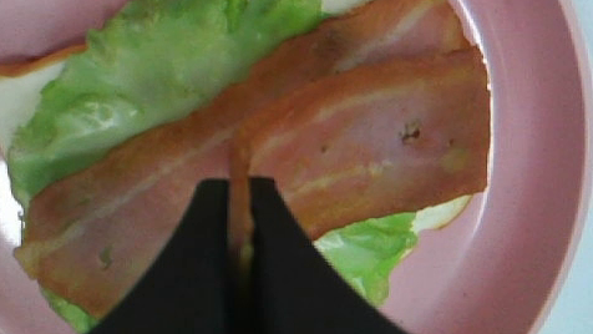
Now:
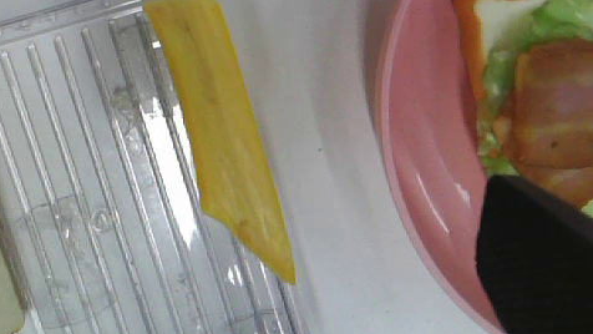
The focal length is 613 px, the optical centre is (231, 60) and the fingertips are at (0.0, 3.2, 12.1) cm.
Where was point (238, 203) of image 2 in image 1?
out of view
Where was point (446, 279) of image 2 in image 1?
out of view
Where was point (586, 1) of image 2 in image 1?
[104, 61]
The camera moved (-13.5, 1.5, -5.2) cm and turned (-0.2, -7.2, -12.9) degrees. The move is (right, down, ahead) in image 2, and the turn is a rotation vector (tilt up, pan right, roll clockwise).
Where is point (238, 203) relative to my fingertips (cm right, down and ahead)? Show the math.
Match in image 1: out of view, so can't triangulate
Depth ≈ 20.3 cm
Right of the camera = (x - centre x) * depth / focal length = (238 - 231) * 20.3 / 613 = 0.2 cm
Down from the camera = (y - centre y) * depth / focal length = (203 - 60) * 20.3 / 613 = 4.7 cm
From the fingertips = (right, down, depth) - fingertips = (0.2, 4.7, 20.3) - (0.0, 3.2, 12.1) = (0.2, 1.5, 8.2) cm
Would the fingertips close on that exact spot? no
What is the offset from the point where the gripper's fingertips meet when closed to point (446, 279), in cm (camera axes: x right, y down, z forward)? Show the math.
Match in image 1: out of view, so can't triangulate
Depth ≈ 22.9 cm
Right of the camera ≈ 7.9 cm
Down from the camera ≈ 8.1 cm
From the fingertips = (right, down, depth) - fingertips = (7.9, 8.1, 22.9) - (0.0, 3.2, 12.1) = (7.9, 4.9, 10.8) cm
Would the fingertips close on that exact spot? no
